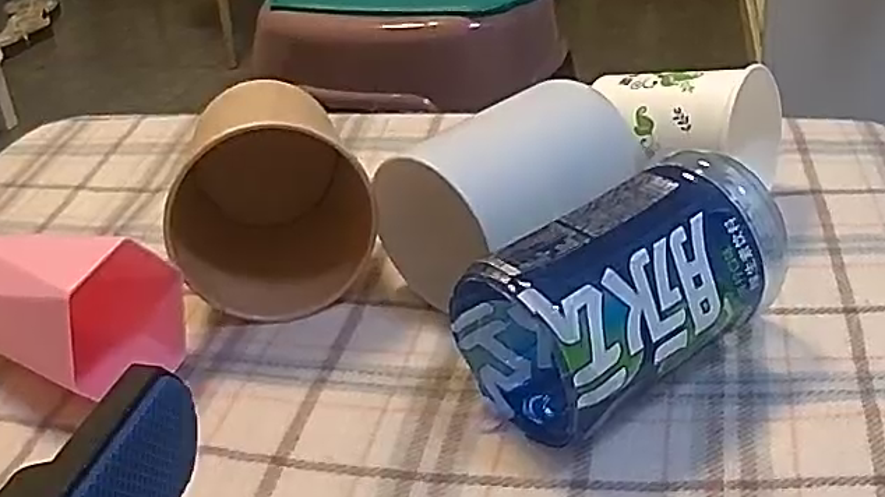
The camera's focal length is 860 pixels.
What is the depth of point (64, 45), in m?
2.207
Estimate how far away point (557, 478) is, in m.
0.265
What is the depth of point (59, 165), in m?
0.473
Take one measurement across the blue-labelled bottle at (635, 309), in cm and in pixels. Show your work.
Real span ~ 6.3 cm
Edges: (575, 209), (672, 371)
Span in the image = sqrt((672 - 575)**2 + (371 - 209)**2) = 189 px
